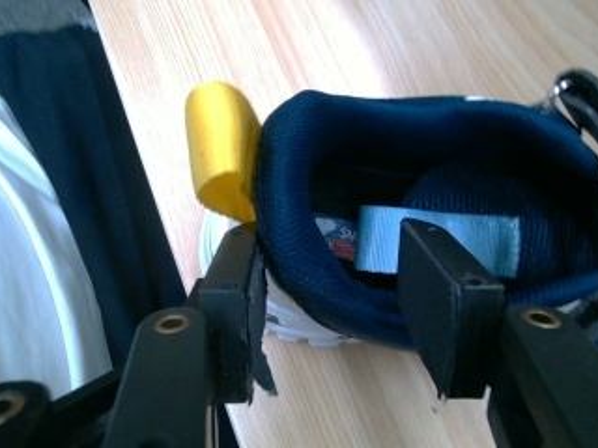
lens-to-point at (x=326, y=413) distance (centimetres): 17.2
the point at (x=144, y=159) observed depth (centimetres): 20.1
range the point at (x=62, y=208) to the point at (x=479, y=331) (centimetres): 22.2
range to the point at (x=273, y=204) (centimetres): 9.2
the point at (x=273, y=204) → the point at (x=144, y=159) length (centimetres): 13.2
